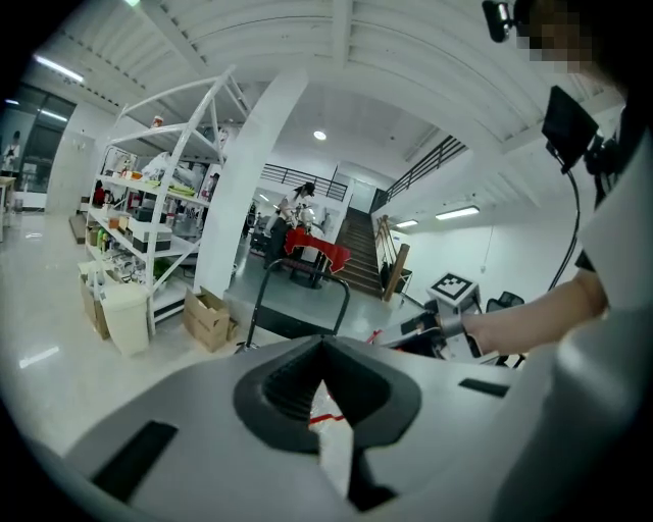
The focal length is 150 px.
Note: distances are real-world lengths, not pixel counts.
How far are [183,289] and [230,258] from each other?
0.571 meters

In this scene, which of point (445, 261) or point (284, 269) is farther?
point (445, 261)

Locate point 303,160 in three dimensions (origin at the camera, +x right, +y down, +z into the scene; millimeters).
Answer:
(-1008, -4939, 6691)

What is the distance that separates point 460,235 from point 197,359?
15.455 feet

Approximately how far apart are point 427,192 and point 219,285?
369.6 cm

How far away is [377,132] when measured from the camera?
478.9 centimetres

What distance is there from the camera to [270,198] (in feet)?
23.620

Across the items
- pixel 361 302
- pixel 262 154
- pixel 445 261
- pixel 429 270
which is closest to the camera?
pixel 262 154

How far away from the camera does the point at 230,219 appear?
1.114m

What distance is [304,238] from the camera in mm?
2046

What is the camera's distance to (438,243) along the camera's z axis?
11.754 feet

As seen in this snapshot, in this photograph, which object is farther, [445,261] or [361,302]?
[445,261]

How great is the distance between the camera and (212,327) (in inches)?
34.25

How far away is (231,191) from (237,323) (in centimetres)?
107.5

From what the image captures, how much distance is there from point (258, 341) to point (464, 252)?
3973 mm

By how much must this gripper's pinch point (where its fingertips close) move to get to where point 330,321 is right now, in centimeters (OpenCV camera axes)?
(5.1, 55.5, 139.3)

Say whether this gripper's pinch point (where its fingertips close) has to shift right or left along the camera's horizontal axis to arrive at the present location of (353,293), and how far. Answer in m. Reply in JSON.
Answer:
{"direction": "right", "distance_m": 0.562}

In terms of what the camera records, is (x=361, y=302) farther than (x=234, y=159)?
Yes

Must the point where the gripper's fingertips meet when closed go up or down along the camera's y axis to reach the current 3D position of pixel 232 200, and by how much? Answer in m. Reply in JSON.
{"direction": "up", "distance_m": 0.539}

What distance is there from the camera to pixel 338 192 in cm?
694.2

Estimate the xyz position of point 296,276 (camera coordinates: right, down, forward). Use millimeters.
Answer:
(-484, 262, 2641)

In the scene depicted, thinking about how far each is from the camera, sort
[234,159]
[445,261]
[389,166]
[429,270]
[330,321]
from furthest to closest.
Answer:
1. [389,166]
2. [429,270]
3. [445,261]
4. [330,321]
5. [234,159]

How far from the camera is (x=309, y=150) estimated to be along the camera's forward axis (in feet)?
21.467

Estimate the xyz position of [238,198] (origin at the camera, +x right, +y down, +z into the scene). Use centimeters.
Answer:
(-69.6, -51.6, 110.6)

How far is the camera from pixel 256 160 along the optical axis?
1.097m

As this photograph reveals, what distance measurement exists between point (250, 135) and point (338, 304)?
83.24 inches

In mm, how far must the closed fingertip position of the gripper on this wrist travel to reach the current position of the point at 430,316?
182
